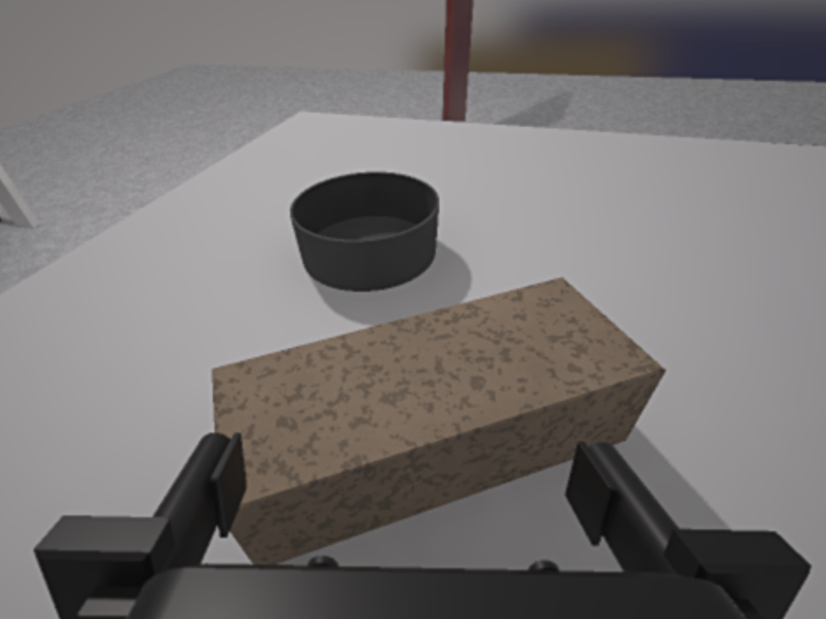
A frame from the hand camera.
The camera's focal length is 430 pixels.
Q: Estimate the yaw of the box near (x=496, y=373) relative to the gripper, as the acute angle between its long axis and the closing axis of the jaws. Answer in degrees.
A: 18 degrees
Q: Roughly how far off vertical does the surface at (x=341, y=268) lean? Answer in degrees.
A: 3 degrees
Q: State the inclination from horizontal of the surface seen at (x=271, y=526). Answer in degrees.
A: 90 degrees
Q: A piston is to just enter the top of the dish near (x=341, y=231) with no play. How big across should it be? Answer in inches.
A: 4 in
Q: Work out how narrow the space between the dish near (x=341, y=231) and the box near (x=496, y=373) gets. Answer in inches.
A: 3 in
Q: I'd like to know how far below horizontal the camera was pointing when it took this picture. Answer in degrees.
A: 40 degrees
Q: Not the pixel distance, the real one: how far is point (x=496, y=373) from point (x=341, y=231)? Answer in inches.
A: 8 in
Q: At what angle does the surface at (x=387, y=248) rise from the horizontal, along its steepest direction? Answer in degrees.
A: 89 degrees
